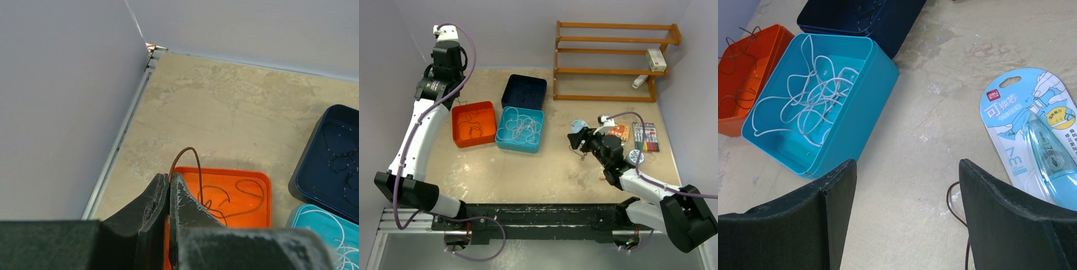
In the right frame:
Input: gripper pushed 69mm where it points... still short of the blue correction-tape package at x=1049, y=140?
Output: no
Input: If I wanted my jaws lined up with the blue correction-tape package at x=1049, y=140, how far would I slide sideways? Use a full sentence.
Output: To line the gripper up with the blue correction-tape package at x=1049, y=140, it needs to move 11.8cm to the right.
